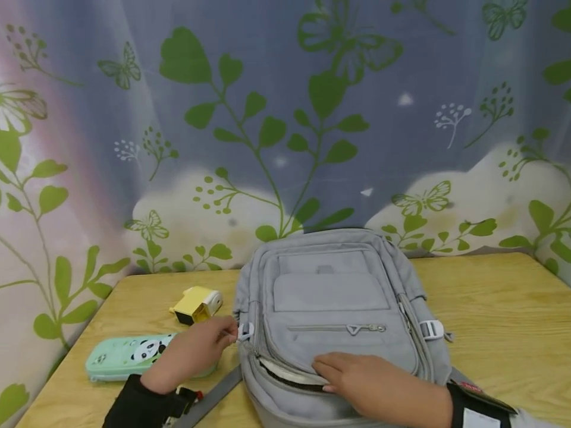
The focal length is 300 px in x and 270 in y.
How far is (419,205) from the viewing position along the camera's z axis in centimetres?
63.1

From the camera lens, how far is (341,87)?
0.506m

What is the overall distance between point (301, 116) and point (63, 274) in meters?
0.584

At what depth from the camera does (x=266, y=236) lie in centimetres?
69.4

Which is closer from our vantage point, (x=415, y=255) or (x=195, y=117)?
(x=195, y=117)

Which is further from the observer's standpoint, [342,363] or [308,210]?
[308,210]

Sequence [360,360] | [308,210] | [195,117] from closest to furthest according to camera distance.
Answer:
1. [360,360]
2. [195,117]
3. [308,210]

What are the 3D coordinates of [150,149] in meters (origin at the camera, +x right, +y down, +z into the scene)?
(-0.252, -0.134, 0.559)

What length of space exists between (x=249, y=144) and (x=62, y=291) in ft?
1.625

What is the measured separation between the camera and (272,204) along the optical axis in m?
0.636

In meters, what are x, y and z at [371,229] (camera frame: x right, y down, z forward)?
(0.198, 0.039, 0.692)

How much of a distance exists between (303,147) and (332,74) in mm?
143

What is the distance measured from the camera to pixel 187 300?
60.7 cm

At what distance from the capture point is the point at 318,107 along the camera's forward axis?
52.5 centimetres

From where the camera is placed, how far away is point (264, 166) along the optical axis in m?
0.571

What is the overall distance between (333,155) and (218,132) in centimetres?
22.1

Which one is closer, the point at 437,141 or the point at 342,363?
the point at 342,363

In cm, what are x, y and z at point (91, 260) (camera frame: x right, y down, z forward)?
(-42.9, 11.4, 66.3)

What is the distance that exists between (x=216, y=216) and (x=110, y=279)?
0.330 meters

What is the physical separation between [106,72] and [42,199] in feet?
0.959

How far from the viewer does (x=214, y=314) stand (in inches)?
24.21

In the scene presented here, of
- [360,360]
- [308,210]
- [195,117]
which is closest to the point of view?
[360,360]

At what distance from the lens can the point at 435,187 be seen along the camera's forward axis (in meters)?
0.601
